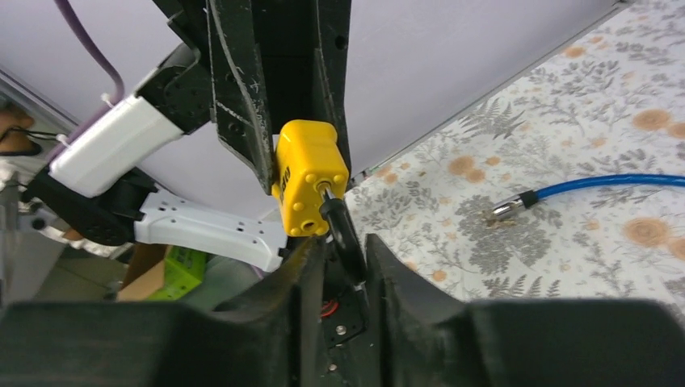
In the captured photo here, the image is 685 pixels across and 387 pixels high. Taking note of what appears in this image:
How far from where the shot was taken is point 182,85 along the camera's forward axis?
0.292 m

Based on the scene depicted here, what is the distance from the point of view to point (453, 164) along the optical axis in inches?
24.87

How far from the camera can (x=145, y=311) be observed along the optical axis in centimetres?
3.4

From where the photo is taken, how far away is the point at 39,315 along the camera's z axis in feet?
0.111

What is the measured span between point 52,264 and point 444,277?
8.340 ft

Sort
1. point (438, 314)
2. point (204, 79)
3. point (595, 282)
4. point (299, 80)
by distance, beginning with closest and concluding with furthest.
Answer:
1. point (438, 314)
2. point (299, 80)
3. point (204, 79)
4. point (595, 282)

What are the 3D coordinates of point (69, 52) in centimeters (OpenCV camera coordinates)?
(-45.5, -24.0, 56.8)

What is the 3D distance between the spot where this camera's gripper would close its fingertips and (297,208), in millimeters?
25

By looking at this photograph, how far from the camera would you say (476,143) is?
0.633m

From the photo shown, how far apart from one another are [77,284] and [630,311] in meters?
2.917

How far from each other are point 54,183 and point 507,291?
55.0 centimetres

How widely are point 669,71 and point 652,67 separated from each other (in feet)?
0.079

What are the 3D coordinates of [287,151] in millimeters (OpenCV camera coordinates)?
(-27, -21, 161)

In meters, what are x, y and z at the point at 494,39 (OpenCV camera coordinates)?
(0.306, -0.325, 0.714)

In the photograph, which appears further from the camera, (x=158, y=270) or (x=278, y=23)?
(x=158, y=270)

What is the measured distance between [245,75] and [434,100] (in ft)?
2.187

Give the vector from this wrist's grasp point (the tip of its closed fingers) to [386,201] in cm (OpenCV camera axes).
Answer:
(7.8, -1.0, 52.0)

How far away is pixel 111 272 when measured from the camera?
8.138ft

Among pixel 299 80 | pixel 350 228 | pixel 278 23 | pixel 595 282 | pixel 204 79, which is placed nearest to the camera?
pixel 350 228

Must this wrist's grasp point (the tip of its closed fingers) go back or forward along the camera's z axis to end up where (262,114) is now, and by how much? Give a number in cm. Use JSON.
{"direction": "forward", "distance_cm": 2.2}

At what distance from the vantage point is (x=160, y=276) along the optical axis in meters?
0.743

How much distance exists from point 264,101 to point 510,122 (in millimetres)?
562

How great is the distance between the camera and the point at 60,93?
603 millimetres

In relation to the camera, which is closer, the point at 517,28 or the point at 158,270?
the point at 517,28

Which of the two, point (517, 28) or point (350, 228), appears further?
point (517, 28)

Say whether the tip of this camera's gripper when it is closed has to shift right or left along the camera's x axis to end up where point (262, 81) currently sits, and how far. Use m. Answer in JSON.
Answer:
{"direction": "left", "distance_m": 0.041}

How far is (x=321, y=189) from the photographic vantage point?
0.149 meters
